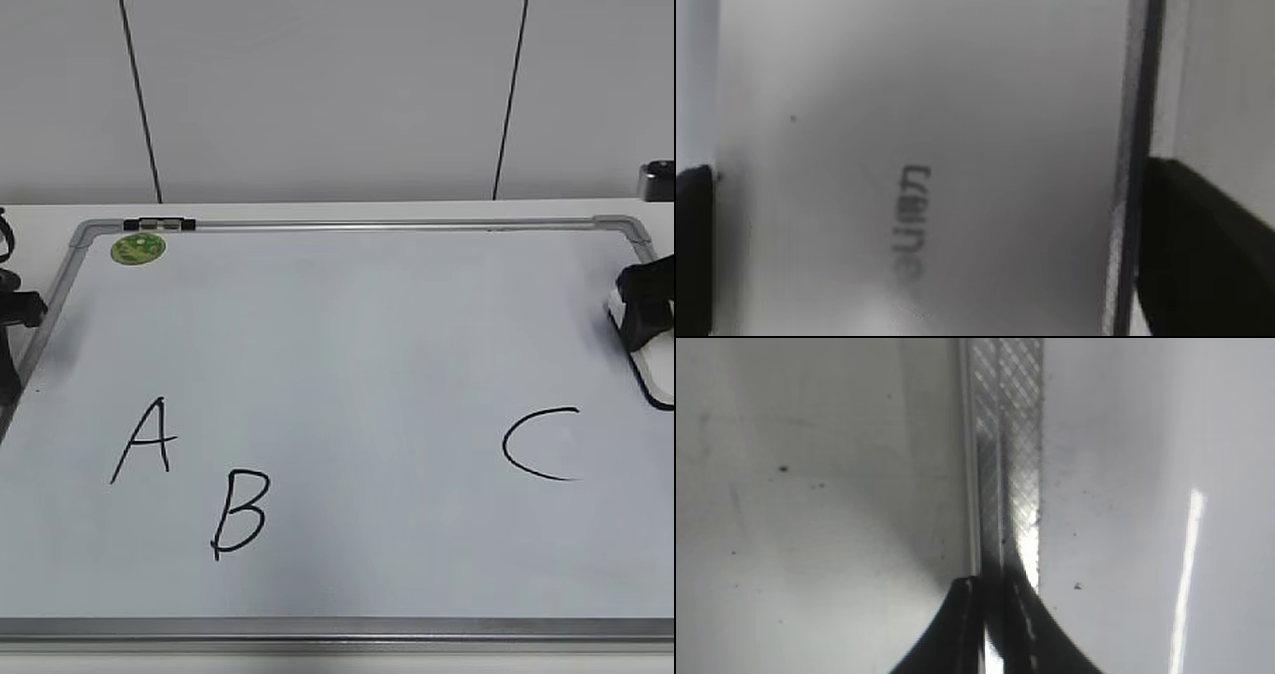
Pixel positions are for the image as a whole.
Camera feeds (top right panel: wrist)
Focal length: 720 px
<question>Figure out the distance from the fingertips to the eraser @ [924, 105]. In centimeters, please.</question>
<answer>2.3</answer>
